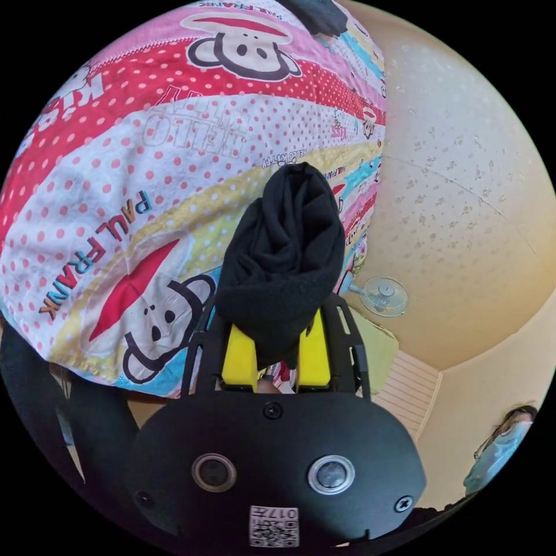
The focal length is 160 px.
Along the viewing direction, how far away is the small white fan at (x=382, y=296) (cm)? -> 116.6 cm
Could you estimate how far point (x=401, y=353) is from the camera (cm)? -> 204.1 cm
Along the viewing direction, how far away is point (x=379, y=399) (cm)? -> 174.3 cm
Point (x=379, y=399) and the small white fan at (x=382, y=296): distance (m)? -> 1.760 m
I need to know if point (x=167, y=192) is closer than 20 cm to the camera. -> yes
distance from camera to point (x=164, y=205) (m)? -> 0.121 m
